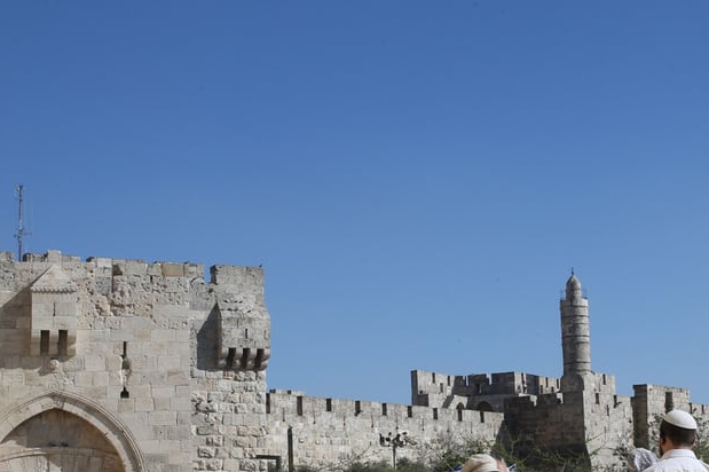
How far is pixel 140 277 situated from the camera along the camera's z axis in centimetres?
2007

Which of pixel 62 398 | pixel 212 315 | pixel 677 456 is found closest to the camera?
pixel 677 456

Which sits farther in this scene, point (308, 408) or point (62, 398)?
point (308, 408)

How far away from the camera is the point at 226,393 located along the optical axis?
2364 cm

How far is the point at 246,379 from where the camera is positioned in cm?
2416

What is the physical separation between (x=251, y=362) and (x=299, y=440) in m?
21.2

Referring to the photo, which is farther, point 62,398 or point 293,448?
point 293,448

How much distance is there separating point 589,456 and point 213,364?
24.7 m

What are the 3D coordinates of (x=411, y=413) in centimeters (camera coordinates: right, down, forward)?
(207, 643, 4948)

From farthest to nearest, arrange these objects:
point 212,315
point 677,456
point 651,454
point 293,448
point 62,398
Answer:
point 293,448 > point 212,315 > point 62,398 > point 651,454 > point 677,456

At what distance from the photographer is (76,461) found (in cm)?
1948

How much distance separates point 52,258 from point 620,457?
3148 cm

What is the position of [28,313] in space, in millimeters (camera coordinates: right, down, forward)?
(-4533, 1091, 19507)

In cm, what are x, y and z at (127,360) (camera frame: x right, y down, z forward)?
(-320, 177, 1963)

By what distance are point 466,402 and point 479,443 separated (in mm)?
7772

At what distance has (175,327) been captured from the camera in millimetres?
19841

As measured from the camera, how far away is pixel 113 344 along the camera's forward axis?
19.6 meters

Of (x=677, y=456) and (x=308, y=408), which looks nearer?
(x=677, y=456)

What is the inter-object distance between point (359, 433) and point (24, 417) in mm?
28458

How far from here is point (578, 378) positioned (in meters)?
54.6

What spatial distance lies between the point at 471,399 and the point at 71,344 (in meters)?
40.1

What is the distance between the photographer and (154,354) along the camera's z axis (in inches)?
776

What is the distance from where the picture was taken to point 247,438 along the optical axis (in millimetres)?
23072
